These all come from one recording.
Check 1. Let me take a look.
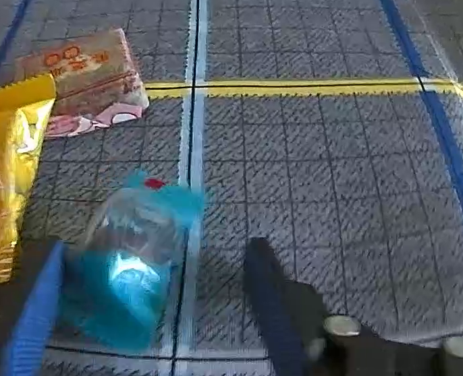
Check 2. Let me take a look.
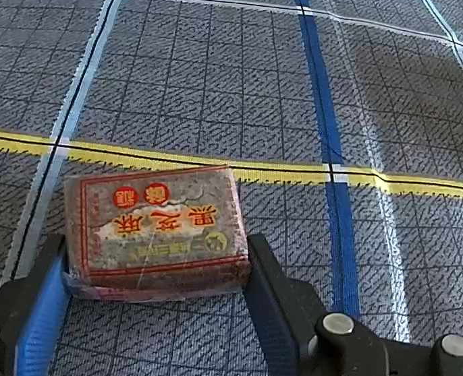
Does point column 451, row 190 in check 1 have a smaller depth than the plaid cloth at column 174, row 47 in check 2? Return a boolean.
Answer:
True
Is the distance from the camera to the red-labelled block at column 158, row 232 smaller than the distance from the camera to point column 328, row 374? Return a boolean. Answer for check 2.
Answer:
False
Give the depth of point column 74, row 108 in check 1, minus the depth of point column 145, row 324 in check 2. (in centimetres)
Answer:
3.2
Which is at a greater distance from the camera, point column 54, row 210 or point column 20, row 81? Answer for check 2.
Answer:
point column 20, row 81
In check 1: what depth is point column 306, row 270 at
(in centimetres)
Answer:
13.3
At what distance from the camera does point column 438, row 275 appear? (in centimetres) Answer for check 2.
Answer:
13.7
